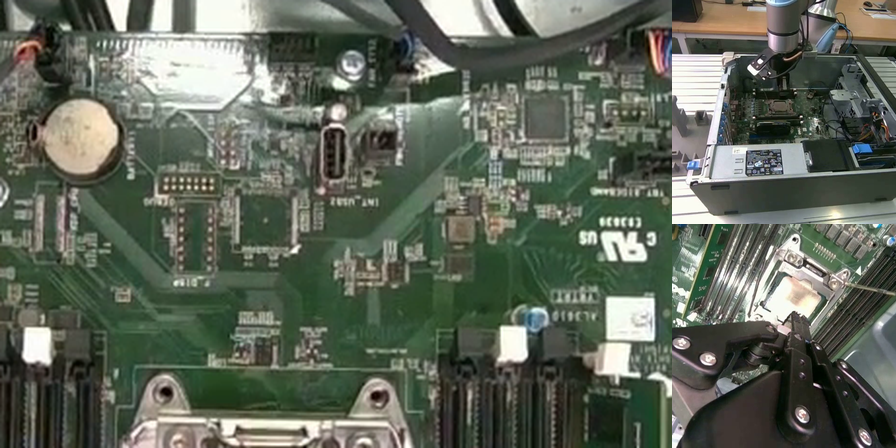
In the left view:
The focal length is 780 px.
To fit around the round coin battery at [82, 137], the fingers should spread 2.2 cm.
The z-distance from the camera to the round coin battery at [82, 137] is 20.0 cm.
